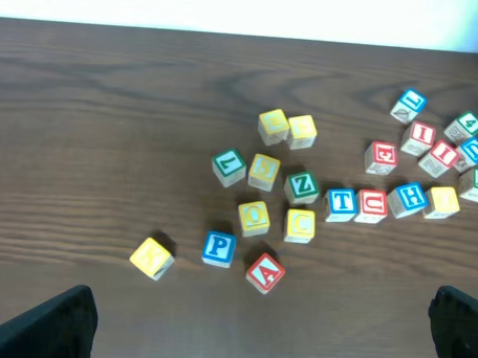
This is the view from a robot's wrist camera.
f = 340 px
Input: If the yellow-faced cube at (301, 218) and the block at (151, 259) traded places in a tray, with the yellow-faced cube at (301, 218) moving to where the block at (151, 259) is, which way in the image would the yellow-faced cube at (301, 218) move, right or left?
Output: left
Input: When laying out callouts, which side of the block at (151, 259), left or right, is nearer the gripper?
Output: right
